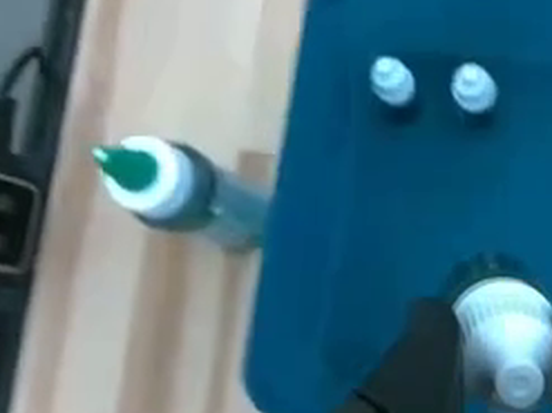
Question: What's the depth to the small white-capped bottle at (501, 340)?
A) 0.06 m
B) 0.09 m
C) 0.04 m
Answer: B) 0.09 m

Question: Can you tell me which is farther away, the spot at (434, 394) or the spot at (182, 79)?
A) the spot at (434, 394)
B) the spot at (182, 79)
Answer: B) the spot at (182, 79)

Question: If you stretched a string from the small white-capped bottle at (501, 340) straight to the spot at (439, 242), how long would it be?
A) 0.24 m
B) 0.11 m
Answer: A) 0.24 m

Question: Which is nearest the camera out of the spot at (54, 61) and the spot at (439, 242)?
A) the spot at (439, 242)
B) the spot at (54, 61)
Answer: A) the spot at (439, 242)

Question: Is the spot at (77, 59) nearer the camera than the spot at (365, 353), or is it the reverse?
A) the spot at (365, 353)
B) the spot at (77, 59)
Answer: A) the spot at (365, 353)

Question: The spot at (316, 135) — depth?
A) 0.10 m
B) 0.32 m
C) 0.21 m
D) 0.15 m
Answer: B) 0.32 m

